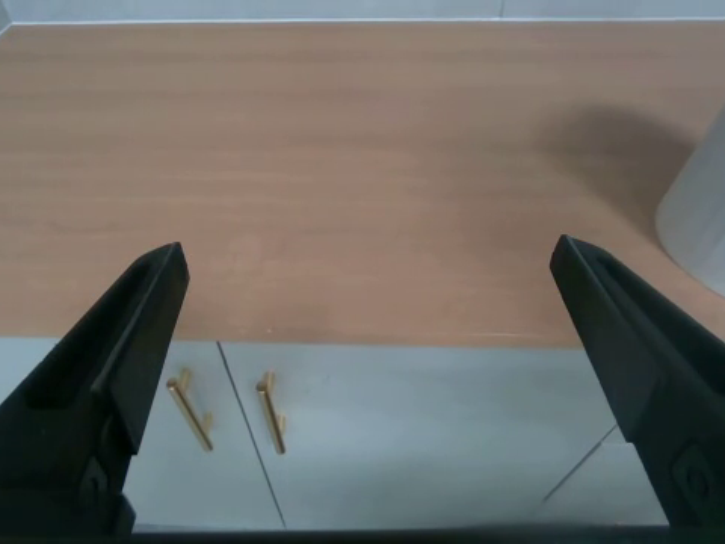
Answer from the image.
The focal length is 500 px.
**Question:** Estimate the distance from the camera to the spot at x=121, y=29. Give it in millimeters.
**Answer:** 774 mm.

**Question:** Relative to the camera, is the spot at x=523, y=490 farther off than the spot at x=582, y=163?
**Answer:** Yes.

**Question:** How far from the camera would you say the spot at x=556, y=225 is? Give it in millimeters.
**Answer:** 491 mm.

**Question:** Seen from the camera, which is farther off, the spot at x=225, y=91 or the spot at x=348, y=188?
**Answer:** The spot at x=225, y=91.

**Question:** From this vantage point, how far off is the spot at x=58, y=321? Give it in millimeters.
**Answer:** 394 mm.

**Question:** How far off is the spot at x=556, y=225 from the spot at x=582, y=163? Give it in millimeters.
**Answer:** 123 mm.

